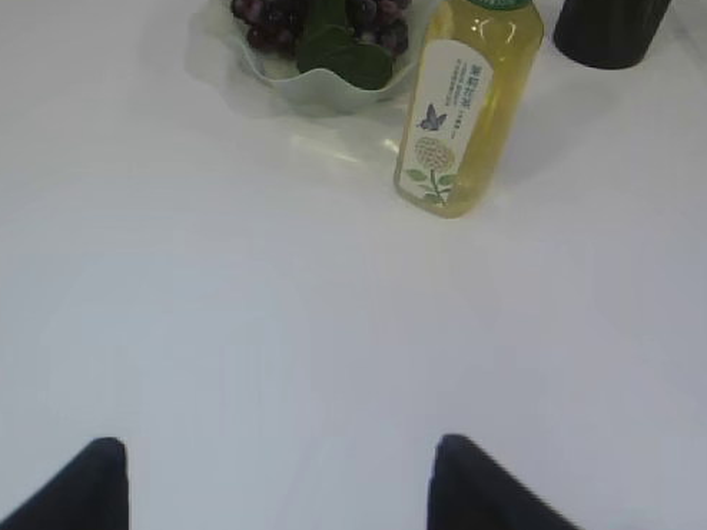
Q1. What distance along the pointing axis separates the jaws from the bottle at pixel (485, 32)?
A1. 29.2 centimetres.

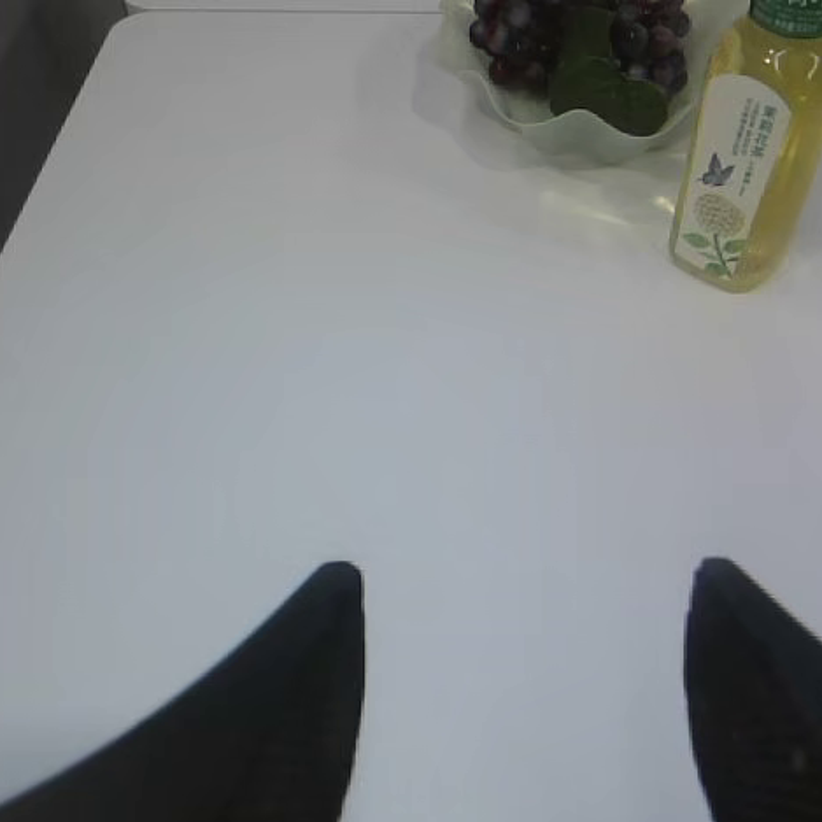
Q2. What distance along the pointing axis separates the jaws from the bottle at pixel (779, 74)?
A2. 29.2 centimetres.

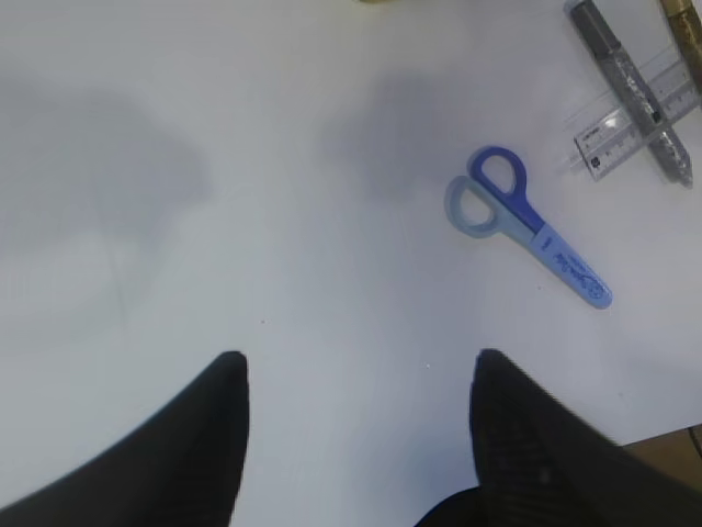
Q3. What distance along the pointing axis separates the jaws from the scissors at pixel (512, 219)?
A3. 18.4 centimetres.

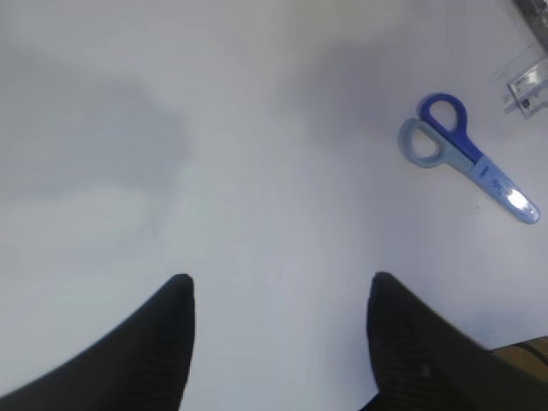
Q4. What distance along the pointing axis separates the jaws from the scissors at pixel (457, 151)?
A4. 17.7 centimetres.

